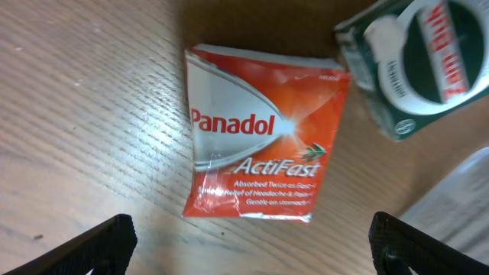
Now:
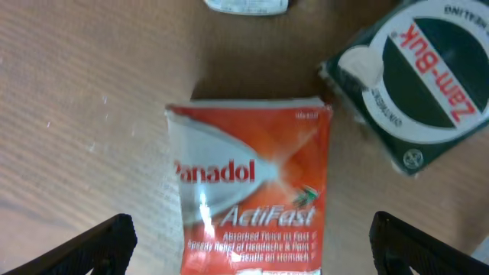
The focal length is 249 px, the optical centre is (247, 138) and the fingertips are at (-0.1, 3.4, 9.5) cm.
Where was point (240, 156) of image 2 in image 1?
[263, 110]
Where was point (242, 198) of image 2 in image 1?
[257, 150]
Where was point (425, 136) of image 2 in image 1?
[419, 108]
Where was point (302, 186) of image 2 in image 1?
[313, 144]
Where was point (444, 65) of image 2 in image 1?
[455, 46]
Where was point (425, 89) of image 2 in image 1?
[432, 67]
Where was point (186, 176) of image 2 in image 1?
[205, 125]
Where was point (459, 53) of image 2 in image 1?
[469, 38]
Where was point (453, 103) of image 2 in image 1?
[449, 82]
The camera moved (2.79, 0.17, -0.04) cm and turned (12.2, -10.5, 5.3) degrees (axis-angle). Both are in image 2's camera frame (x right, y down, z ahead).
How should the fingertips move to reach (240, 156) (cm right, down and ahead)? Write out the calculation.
In image 1: (263, 110)
Lens distortion: small
Corrected for the turn = (263, 110) rotated by (-12.2, 10.5, -5.3) degrees = (310, 160)
Shift in x = 310 − 240 = 70 px
Pixels from centre = 310 − 247 = 63 px
Depth = (focal length × move right − pixels from centre × move ahead) / shift = (249 × 2.79 − 63 × (-0.04)) / 70 = (694.71 − (-2.52)) / 70 = 697.23 / 70 = 10.0 cm
Right of the camera = (x − centre x) × depth / focal length = (240 − 247) × 10.0 / 249 = -0.3 cm
Down from the camera = (y − centre y) × depth / focal length = (156 − 138) × 10.0 / 249 = 0.7 cm
From the fingertips = (right, down, depth) − fingertips = (-0.3, 0.7, 10.0) − (-0.1, 3.4, 9.5) = (-0.2, -2.7, 0.5) cm
Between the fingers? no
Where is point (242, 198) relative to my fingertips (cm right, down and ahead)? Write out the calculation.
In image 1: (257, 150)
Lens distortion: small
Corrected for the turn = (257, 150) rotated by (-12.2, 10.5, -5.3) degrees = (309, 202)
Shift in x = 309 − 242 = 67 px
Pixels from centre = 309 − 247 = 62 px
Depth = (focal length × move right − pixels from centre × move ahead) / shift = (249 × 2.79 − 62 × (-0.04)) / 67 = (694.71 − (-2.48)) / 67 = 697.19 / 67 = 10.4 cm
Right of the camera = (x − centre x) × depth / focal length = (242 − 247) × 10.4 / 249 = -0.2 cm
Down from the camera = (y − centre y) × depth / focal length = (198 − 138) × 10.4 / 249 = 2.5 cm
From the fingertips = (right, down, depth) − fingertips = (-0.2, 2.5, 10.4) − (-0.1, 3.4, 9.5) = (-0.1, -0.9, 0.9) cm
Between the fingers? maybe
